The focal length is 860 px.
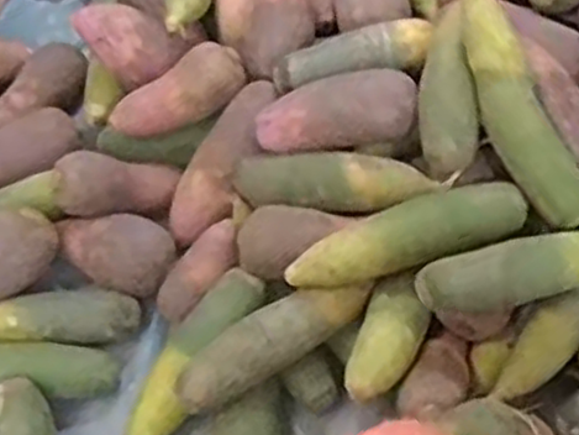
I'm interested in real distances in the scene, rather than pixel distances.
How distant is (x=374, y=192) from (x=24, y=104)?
0.42 metres

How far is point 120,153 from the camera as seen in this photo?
3.038 ft

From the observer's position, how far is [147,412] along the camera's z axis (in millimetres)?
766

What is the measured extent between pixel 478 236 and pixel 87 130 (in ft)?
1.44

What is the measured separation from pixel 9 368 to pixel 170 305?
6.07 inches

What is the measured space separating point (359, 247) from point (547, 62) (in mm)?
259

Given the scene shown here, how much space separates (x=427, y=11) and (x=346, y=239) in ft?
1.08

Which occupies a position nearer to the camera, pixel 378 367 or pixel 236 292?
pixel 378 367

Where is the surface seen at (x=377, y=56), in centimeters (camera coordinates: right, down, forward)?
(8.6, -15.7, 84.1)

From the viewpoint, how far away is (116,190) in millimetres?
862

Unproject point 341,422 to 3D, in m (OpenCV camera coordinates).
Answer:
(0.049, 0.191, 0.803)

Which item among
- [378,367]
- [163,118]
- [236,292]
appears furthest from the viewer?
[163,118]

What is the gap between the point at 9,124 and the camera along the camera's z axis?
921 mm

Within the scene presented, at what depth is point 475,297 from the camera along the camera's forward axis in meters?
0.71

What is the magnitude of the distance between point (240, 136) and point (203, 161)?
0.149 ft

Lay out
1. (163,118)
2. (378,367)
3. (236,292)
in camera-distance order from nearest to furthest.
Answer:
(378,367) → (236,292) → (163,118)

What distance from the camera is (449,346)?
756 mm

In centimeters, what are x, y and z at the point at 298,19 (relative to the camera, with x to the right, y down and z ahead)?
(1.0, -20.7, 90.6)

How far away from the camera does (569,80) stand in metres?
0.80

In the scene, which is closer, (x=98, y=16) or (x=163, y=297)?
(x=163, y=297)

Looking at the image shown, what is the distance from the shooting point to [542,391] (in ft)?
2.47

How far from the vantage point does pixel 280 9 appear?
2.921 feet

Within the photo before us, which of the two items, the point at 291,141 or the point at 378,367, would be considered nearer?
the point at 378,367
